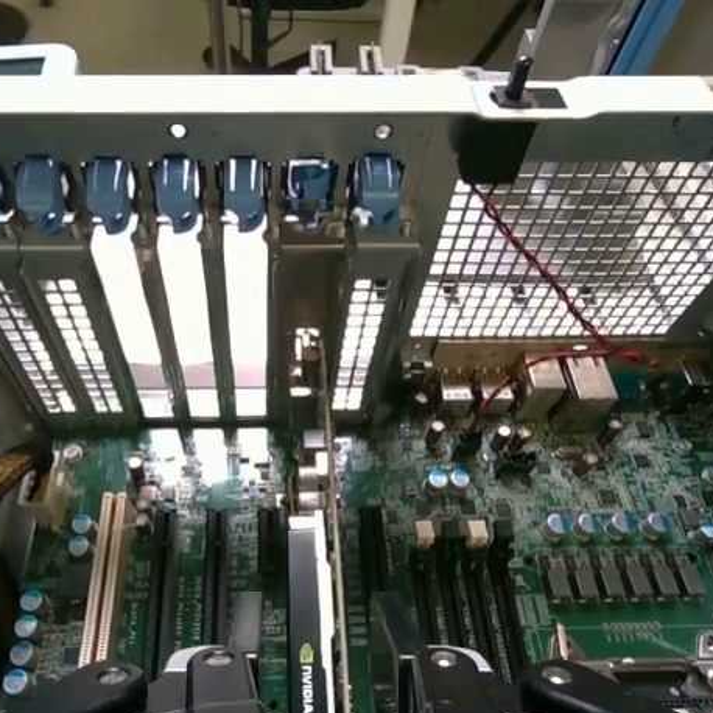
Q1. Find the distance between the blue retention clips and the camera. Use centimetres. Round it.
A1. 18 cm

Q2. What is the longest dimension of one of the blue retention clips? Use centimetres. Round it.
A2. 2 cm

Q3. is one of the blue retention clips over 3 cm wide
Reply YES or NO.
A3. NO

